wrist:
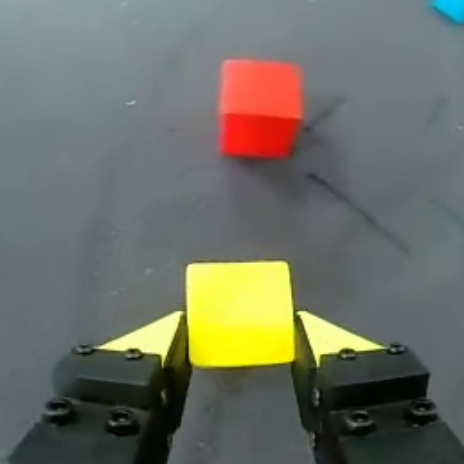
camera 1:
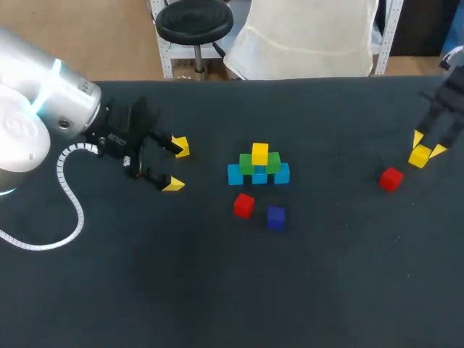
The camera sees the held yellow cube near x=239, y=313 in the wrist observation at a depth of 10 centimeters.
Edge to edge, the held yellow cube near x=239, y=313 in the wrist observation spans 3 centimeters.
